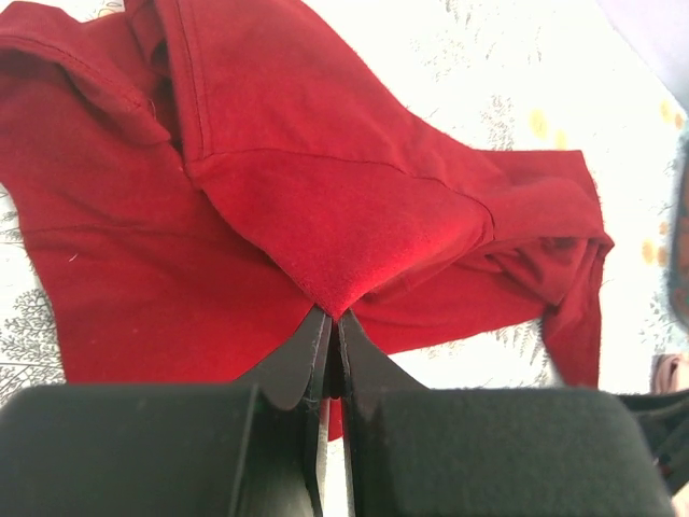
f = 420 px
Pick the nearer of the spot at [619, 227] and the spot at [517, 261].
spot at [517, 261]
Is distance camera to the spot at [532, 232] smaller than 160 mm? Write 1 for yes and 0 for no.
0
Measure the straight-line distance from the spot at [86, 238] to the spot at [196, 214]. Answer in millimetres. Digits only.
58
